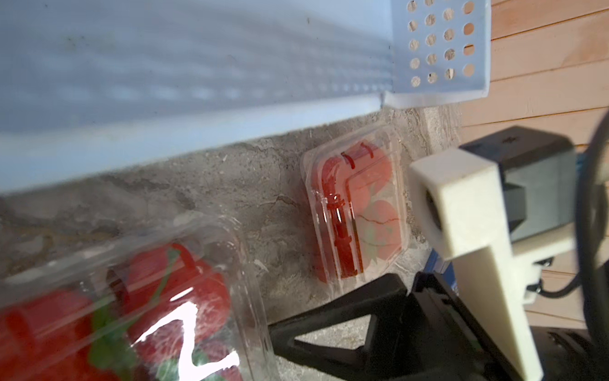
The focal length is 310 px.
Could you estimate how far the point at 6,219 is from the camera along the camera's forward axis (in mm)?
99

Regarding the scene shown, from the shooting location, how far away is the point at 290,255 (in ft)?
0.65

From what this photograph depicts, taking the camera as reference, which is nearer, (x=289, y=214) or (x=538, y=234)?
(x=538, y=234)

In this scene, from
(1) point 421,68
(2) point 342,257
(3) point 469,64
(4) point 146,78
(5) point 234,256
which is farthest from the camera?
(1) point 421,68

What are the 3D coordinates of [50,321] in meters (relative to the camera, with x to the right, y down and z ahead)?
(-0.073, 0.035, 0.087)

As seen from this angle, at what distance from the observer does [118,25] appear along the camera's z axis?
125 mm

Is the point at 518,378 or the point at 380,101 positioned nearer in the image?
the point at 518,378

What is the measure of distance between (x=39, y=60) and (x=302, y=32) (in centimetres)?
14.2

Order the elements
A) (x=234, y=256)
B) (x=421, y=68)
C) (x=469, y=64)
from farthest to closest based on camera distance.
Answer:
(x=421, y=68), (x=469, y=64), (x=234, y=256)

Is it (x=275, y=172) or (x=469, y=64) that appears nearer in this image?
(x=275, y=172)

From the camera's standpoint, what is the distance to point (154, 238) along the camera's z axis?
0.437ft

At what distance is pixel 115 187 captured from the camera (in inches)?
4.82

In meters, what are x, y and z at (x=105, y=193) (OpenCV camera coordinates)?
(-0.076, 0.002, 0.120)

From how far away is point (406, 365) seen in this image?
15.5 centimetres

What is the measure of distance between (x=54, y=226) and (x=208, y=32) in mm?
103

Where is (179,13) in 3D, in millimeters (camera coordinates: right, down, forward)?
(-55, -72, 144)

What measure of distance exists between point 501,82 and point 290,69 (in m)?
0.52

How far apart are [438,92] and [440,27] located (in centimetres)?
5.0

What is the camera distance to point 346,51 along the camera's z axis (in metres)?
0.25

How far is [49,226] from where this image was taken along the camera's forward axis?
0.11 m

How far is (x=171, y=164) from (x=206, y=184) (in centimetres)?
1.9

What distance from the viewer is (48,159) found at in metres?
0.11
